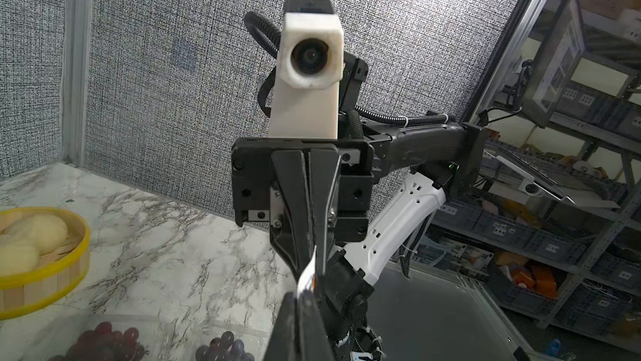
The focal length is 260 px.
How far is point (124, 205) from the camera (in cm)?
60.7
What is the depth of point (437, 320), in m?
0.618
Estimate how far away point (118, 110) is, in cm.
70.0
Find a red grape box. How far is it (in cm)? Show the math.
Position in the image: (89, 349)
Endpoints: (31, 349), (166, 349)
Apparent size = 166 - 31 = 135 px
Real size ≈ 16.5 cm
Depth = focal length × real size / apparent size = 260 × 16.5 / 135 = 31.8 cm
